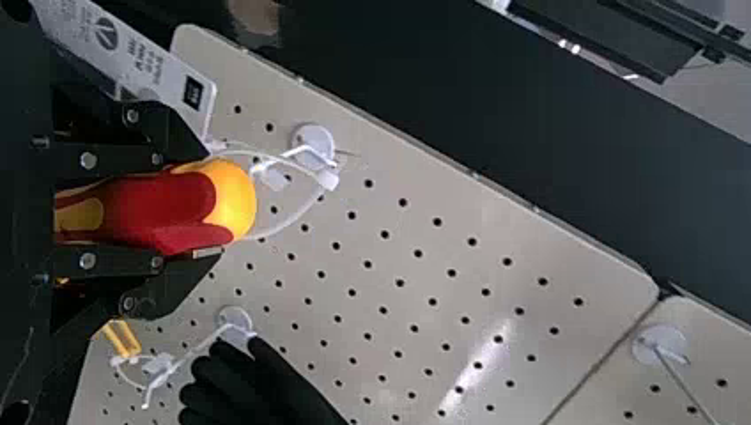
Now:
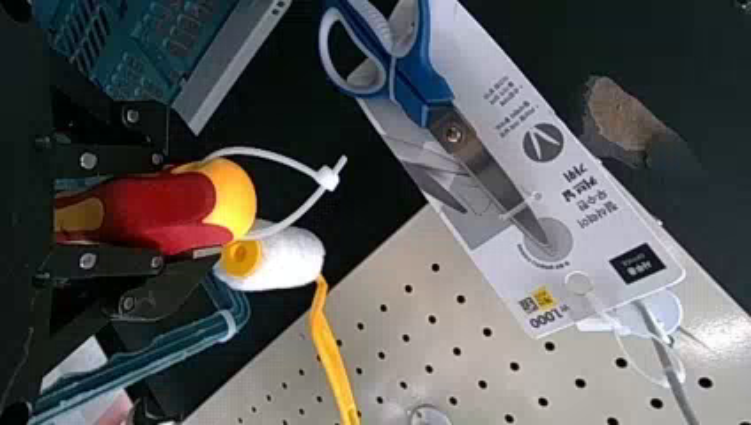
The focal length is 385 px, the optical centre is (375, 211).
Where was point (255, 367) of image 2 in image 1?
[96, 356]
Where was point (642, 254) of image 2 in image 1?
[191, 86]
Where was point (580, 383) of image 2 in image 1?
[309, 230]
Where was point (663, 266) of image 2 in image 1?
[203, 88]
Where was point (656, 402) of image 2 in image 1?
[353, 217]
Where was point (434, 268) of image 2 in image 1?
hidden
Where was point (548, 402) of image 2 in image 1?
[297, 257]
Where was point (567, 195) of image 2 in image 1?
[138, 66]
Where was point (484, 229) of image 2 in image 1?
hidden
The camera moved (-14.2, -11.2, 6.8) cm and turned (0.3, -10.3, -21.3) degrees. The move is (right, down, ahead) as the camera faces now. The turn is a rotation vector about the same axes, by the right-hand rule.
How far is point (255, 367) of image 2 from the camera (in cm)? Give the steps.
Same point in image 1: (96, 356)
Lens distortion: small
With the camera's turn undone = (96, 356) rotated by (-0.3, 10.3, 21.3) degrees = (160, 255)
Shift in y = 255 - 367 = -112 px
Pixels from centre = 255 - 211 = 44 px
Depth = (focal length * move down - pixels from centre * move ahead) / shift = (385 * (-11.2) - 44 * 6.8) / (-112) = (-4312 - 299.2) / (-112) = -4611.2 / (-112) = 41.2 cm
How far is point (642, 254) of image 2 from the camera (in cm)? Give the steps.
Same point in image 1: (191, 86)
Lens distortion: small
With the camera's turn undone = (191, 86) rotated by (-0.3, 10.3, 21.3) degrees = (322, 52)
Shift in x = 322 - 642 = -320 px
Pixels from centre = 322 - 375 = -53 px
Depth = (focal length * move right - pixels from centre * move ahead) / shift = (385 * (-14.2) - (-53) * 6.8) / (-320) = (-5467 - (-360.4)) / (-320) = -5106.6 / (-320) = 16.0 cm
